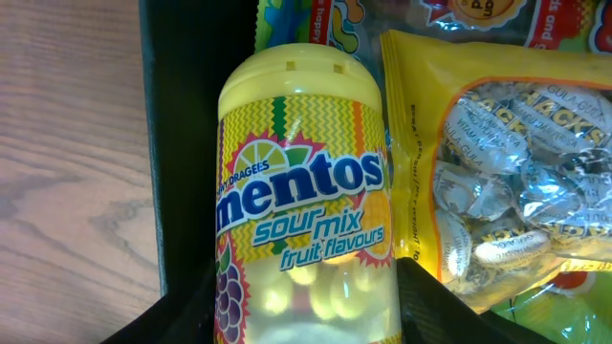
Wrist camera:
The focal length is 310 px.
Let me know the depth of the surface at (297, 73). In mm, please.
82 mm.
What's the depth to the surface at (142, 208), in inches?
7.7 in.
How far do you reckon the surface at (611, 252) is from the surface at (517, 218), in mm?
27 mm.
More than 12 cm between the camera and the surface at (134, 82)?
Yes.
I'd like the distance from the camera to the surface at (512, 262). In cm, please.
9.3 cm.
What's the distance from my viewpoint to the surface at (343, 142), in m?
0.078 m.
